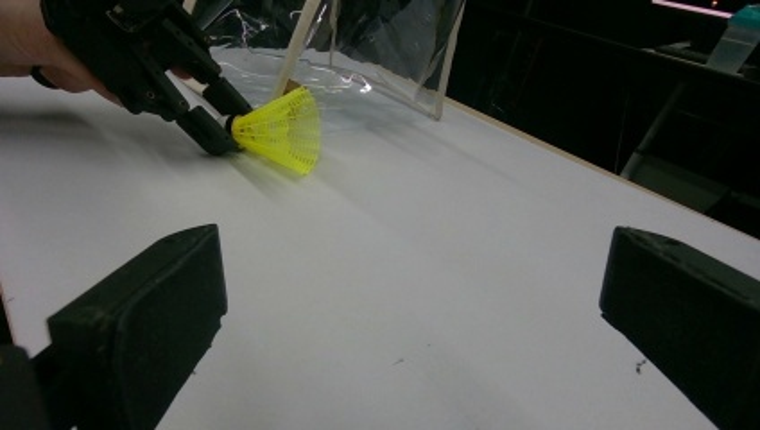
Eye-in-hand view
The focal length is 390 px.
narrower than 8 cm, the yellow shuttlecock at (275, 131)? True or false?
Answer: true
